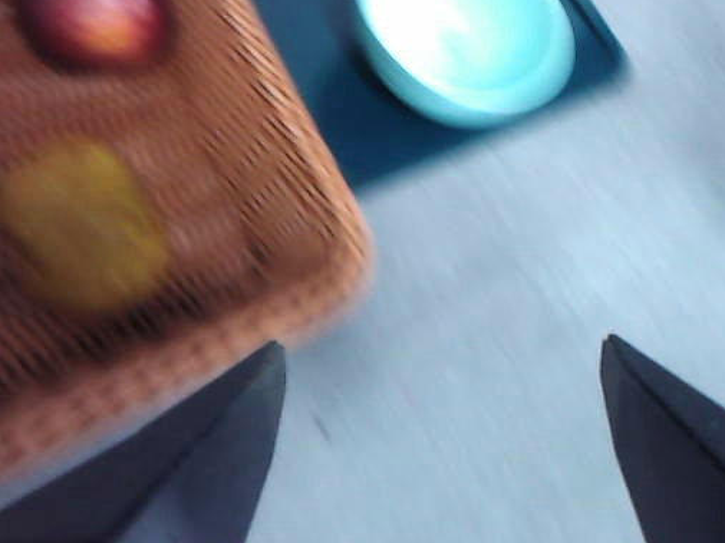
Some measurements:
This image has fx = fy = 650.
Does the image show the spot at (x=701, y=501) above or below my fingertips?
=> below
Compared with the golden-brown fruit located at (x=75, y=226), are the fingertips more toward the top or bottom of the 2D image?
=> bottom
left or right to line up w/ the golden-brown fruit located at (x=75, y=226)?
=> left
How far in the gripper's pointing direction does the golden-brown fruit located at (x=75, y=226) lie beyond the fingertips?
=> ~0.120 m
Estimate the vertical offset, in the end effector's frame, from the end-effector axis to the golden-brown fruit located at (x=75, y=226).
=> down 0.023 m
